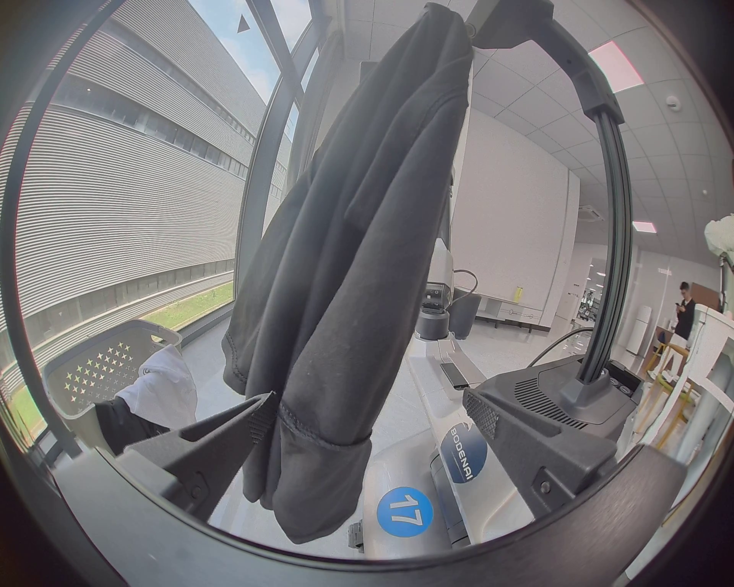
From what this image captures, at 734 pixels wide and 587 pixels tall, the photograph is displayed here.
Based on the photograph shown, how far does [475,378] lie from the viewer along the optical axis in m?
0.340

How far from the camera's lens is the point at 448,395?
30.1 centimetres

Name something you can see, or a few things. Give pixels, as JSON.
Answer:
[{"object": "garment", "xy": [345, 290]}]

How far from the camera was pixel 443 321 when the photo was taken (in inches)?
16.62
